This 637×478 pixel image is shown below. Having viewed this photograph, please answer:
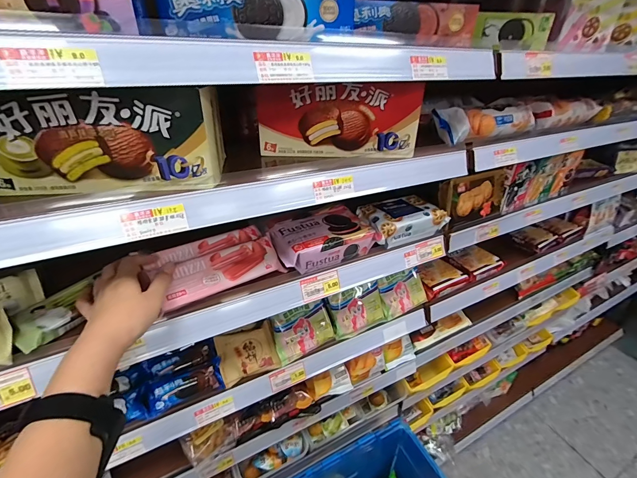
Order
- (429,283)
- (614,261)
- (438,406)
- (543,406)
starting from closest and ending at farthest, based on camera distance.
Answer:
(429,283)
(438,406)
(614,261)
(543,406)

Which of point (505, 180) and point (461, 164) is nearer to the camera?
point (461, 164)

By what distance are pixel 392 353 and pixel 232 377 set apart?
410mm

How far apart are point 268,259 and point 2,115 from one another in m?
0.339

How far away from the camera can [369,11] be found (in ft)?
1.454

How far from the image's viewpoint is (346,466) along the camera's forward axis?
0.850 metres

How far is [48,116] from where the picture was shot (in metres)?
0.326

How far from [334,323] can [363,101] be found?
0.430 meters

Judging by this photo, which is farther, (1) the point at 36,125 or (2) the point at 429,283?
(2) the point at 429,283

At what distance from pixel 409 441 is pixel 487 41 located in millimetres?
896

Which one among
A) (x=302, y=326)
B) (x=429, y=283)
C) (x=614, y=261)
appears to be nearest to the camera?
(x=302, y=326)

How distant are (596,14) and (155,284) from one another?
862 millimetres

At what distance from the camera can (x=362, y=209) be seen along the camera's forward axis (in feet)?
2.087

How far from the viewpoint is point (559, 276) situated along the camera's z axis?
110.2 centimetres

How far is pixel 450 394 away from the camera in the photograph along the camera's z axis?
114.4 cm

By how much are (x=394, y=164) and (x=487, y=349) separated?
2.706 feet

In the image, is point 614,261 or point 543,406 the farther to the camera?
point 543,406

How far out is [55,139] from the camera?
13.30 inches

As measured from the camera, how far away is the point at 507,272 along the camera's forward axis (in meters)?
0.890

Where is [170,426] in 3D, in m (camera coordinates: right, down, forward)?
(-0.243, 0.309, 0.540)

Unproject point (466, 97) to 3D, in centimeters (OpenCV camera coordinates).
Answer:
(32.7, -31.3, 71.5)

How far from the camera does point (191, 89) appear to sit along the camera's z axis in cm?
33.4

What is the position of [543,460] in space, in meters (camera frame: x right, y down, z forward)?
(1.001, 0.981, 1.425)
